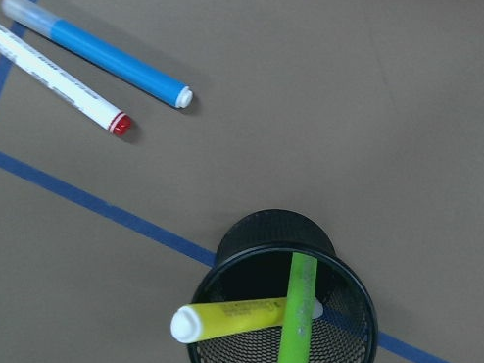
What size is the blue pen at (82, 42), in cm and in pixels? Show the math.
Physical size: about 13.5 cm
Opposite edges: (3, 0), (190, 101)
Size in pixels = sqrt((190 - 3)^2 + (101 - 0)^2) = 213 px
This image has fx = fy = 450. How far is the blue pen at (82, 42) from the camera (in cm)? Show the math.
Depth = focal length * physical size / size in pixels = 450 * 13.5 / 213 = 28.5 cm
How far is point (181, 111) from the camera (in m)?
0.300
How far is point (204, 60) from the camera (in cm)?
29.6
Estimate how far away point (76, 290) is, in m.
0.315
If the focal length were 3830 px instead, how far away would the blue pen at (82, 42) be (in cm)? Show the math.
Depth = focal length * physical size / size in pixels = 3830 * 13.5 / 213 = 242.7 cm
